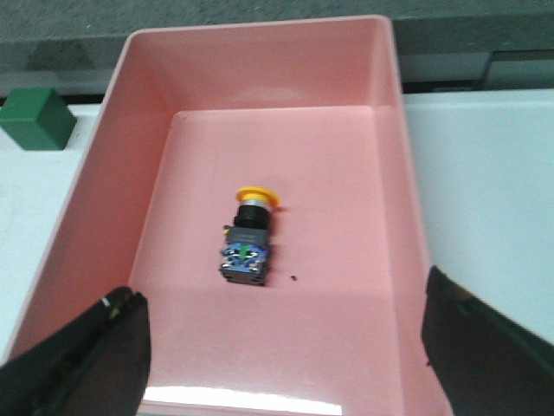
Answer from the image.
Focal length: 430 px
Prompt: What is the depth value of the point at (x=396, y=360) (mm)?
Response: 306

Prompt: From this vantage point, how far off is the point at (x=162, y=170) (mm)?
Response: 431

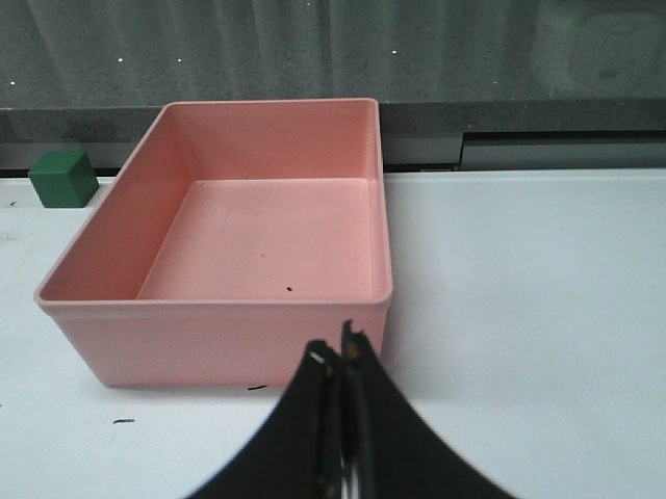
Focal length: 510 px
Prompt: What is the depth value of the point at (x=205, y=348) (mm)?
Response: 368

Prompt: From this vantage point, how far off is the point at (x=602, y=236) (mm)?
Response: 532

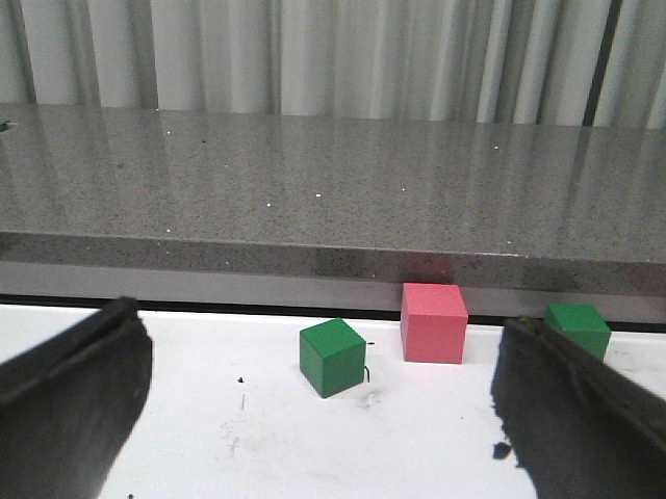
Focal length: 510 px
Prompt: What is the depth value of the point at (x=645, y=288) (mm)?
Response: 565

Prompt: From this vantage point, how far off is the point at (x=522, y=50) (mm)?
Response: 1051

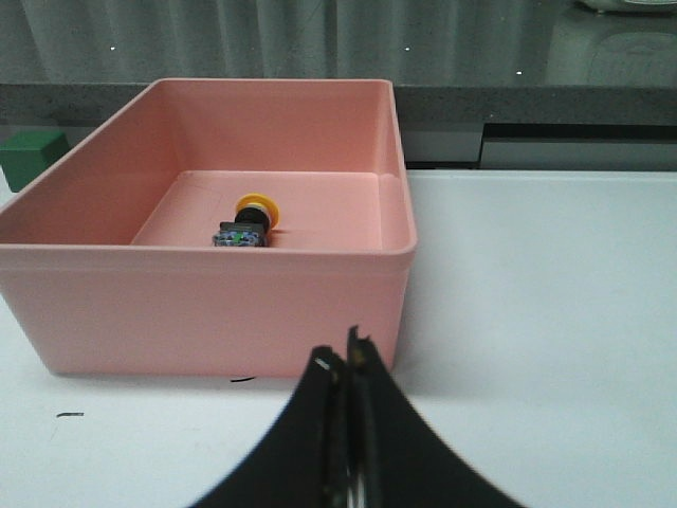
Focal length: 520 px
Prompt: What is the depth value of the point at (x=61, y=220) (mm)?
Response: 360

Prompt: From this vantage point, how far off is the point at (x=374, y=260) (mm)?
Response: 268

